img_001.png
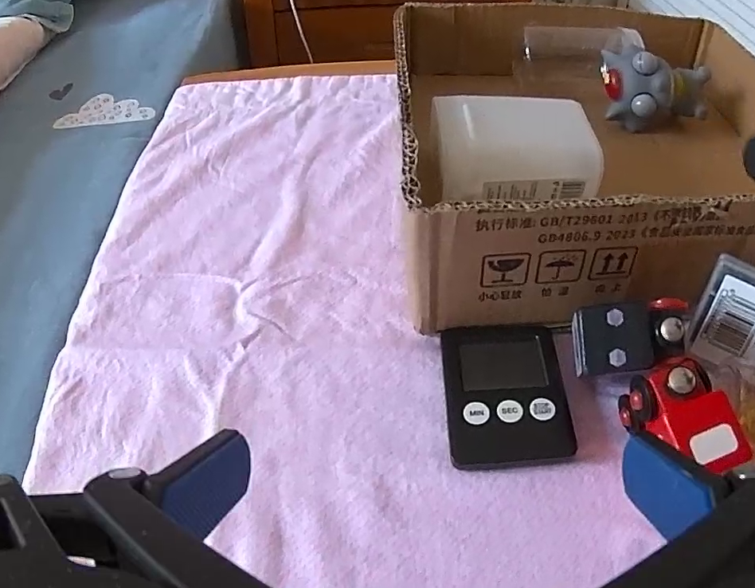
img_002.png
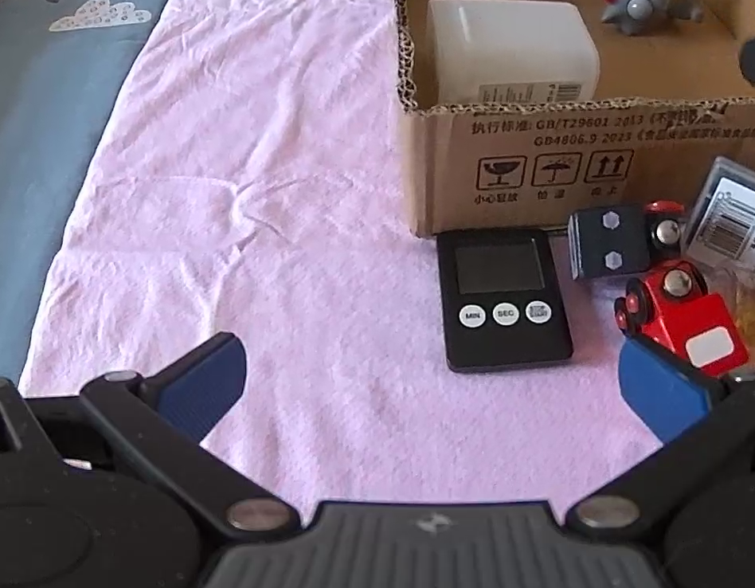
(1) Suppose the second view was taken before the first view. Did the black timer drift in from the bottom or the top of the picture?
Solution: The top.
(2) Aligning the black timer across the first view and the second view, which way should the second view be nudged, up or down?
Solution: Down.
